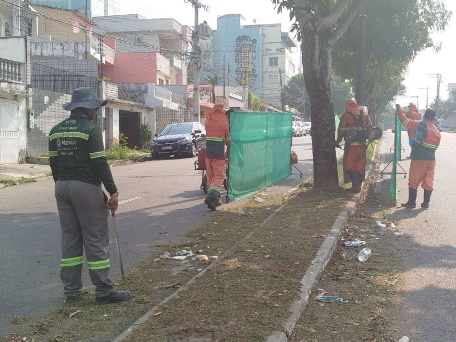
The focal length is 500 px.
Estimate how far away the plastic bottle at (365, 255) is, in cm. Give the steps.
Opposite edges: (369, 248), (359, 261)
True span: about 20.4 cm
Span in the image = sqrt((369 - 359)^2 + (261 - 248)^2) = 16 px
Depth = focal length * true span / span in the image = 500 * 20.4 / 16 = 637.5 cm
